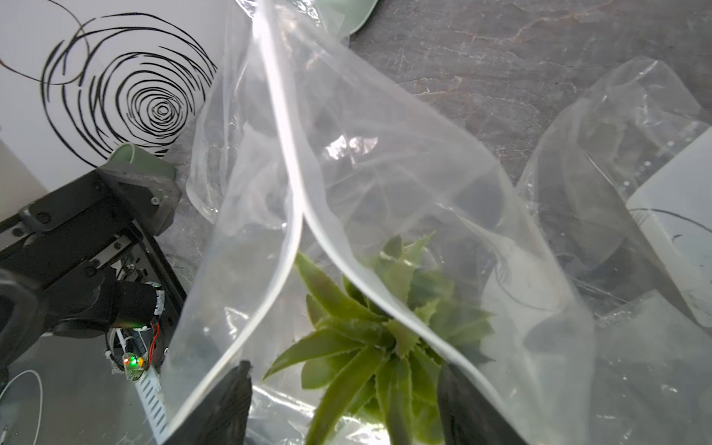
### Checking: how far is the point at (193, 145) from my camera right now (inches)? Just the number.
20.5

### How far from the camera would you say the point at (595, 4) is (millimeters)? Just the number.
336

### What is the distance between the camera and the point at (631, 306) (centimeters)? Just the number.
23.2

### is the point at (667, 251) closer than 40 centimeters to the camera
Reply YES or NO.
YES

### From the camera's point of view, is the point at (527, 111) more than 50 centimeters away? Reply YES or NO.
NO

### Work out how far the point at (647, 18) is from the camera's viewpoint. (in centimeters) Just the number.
31.3

